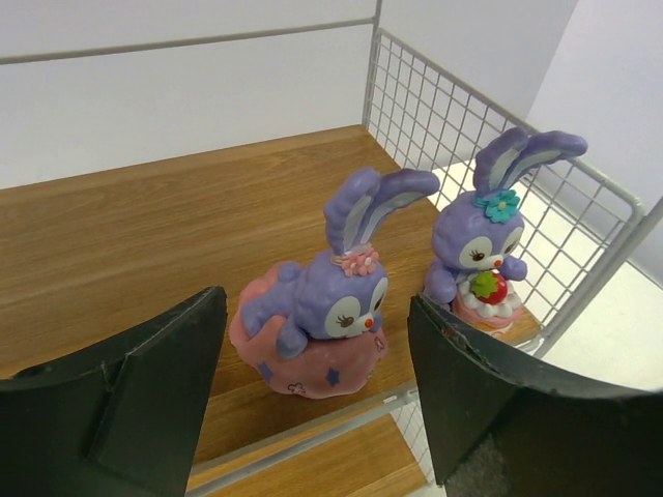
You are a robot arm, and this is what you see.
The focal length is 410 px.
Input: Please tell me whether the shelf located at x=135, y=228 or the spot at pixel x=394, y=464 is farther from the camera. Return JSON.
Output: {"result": "spot at pixel x=394, y=464"}
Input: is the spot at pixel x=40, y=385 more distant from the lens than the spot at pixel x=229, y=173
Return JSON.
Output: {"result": false}
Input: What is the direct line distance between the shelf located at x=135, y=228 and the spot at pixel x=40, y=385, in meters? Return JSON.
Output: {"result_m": 0.170}
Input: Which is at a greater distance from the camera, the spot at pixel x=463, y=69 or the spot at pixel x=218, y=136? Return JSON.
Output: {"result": "spot at pixel x=463, y=69"}
